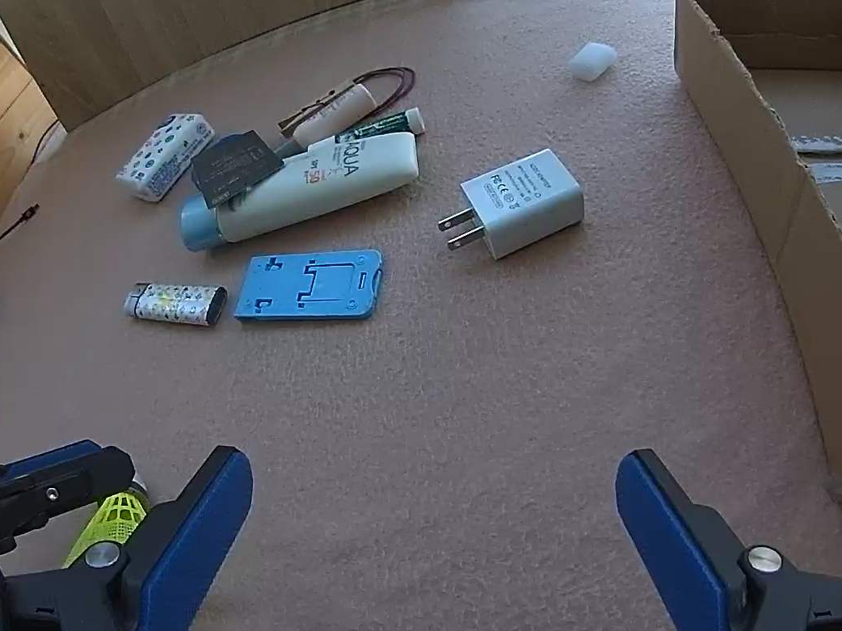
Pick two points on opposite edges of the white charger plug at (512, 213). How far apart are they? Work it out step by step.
Actual size ≈ 3.7 cm
Opposite edges: (493, 170), (526, 245)
Size in the image = √((526 − 493)² + (245 − 170)²) = 82 px
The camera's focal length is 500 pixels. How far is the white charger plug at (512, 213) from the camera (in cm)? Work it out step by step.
Distance = focal length × actual size ÷ size in the image = 500 × 3.7 ÷ 82 = 22.6 cm
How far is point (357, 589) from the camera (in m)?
0.168
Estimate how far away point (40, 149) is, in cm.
54.0
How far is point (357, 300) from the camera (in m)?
0.228
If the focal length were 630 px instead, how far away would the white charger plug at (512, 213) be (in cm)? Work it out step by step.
Distance = focal length × actual size ÷ size in the image = 630 × 3.7 ÷ 82 = 28.4 cm
